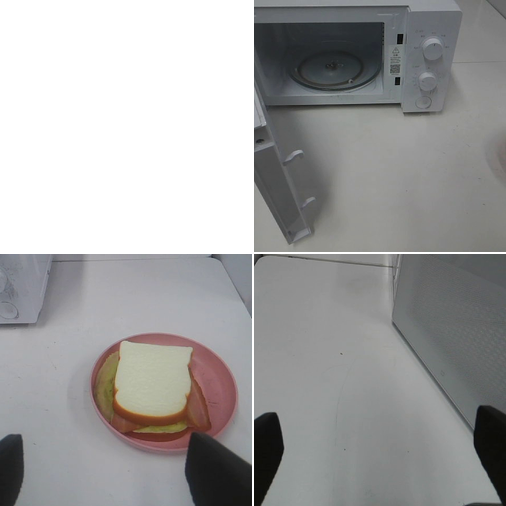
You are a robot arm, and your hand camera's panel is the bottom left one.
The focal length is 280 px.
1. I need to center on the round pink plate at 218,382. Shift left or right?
Right
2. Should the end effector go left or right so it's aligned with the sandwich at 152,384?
Right
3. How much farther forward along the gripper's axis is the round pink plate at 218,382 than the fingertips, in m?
0.296 meters
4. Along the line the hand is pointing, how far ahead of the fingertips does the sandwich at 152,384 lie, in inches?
9.8 inches
